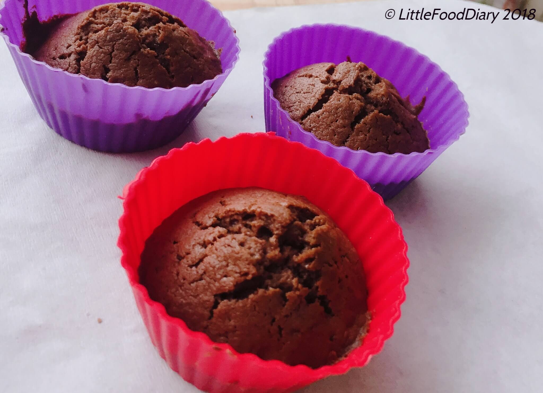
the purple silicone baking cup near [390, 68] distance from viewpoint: 23 centimetres
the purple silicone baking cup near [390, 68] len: 7 centimetres
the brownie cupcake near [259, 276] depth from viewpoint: 15 centimetres
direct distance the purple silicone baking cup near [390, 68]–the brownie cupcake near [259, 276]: 11 centimetres
